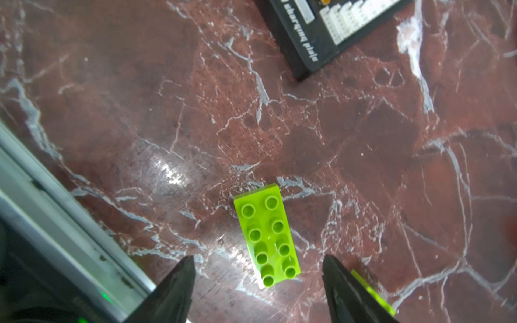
[request] In gripper-forward terms, how far away is the long lime green lego brick at [267, 234] from the tips, in centimetres? A rough figure will do.
[reply] 3
